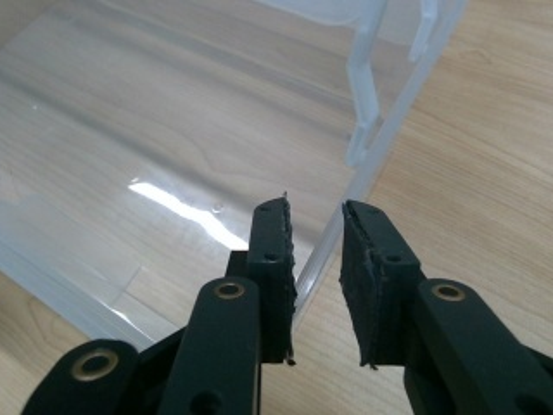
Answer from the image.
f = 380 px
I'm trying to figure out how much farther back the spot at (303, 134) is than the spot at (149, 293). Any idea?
35 mm.
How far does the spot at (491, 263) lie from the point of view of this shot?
197 mm.
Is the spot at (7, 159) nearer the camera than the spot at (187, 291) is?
No.
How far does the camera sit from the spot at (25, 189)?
240 mm.
